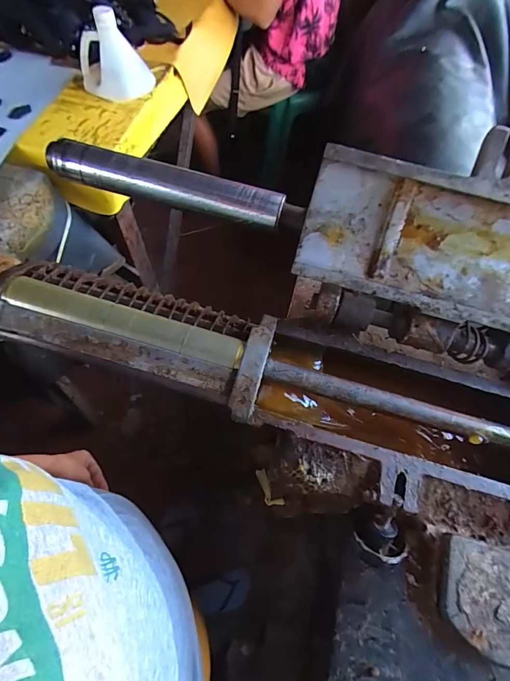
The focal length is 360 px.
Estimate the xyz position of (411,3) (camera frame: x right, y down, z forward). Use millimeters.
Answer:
(509, -1094, 1164)

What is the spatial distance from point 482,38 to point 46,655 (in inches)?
66.09

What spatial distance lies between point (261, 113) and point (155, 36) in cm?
61.3

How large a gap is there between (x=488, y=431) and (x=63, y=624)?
1.167ft

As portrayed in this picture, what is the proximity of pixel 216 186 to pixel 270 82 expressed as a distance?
1.34m

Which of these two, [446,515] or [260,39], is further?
[260,39]

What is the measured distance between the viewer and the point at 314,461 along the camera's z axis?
0.33 metres

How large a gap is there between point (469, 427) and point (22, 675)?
1.169ft

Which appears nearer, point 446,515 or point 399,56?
point 446,515

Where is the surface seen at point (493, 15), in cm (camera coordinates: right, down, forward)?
(72.7, -99.1, 109.2)

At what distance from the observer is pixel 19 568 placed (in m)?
0.20

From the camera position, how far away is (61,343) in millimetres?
345

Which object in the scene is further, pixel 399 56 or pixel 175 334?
pixel 399 56

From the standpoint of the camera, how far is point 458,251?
1.067 ft

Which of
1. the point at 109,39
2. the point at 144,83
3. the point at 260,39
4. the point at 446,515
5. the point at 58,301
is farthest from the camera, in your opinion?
the point at 260,39

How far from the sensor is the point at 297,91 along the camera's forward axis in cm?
142.9

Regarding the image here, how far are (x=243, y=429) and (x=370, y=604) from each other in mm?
782

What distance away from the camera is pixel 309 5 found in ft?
4.05

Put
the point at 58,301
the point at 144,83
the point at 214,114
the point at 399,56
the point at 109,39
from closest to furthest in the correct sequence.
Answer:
the point at 58,301, the point at 109,39, the point at 144,83, the point at 399,56, the point at 214,114

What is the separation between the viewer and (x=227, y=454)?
1.19 metres

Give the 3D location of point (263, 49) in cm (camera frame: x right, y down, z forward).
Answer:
(3.1, -105.5, 129.9)

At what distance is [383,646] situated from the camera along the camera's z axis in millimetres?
418

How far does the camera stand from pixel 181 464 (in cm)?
119.1
